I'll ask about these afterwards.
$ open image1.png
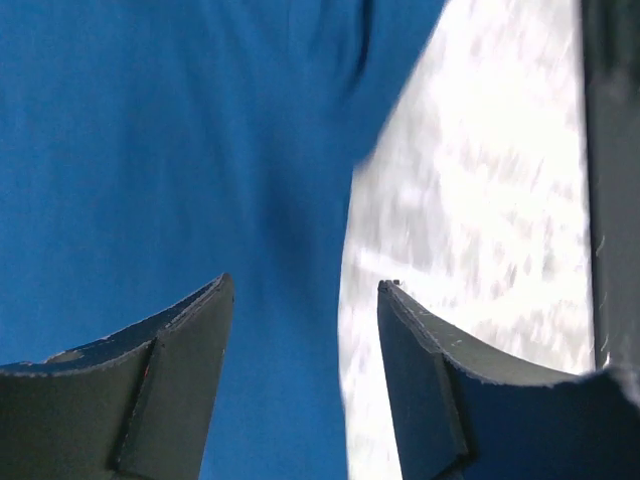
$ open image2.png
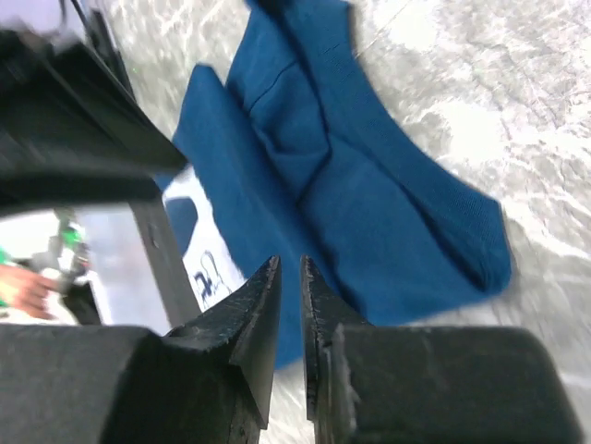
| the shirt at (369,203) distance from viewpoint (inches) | 8.2 |
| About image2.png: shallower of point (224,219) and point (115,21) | point (224,219) |
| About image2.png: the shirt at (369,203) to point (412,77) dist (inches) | 2.8 |
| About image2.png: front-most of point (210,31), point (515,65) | point (515,65) |
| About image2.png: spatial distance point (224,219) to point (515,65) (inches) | 8.5 |
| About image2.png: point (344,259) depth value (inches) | 9.0 |
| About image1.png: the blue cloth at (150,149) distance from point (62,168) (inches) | 2.3 |
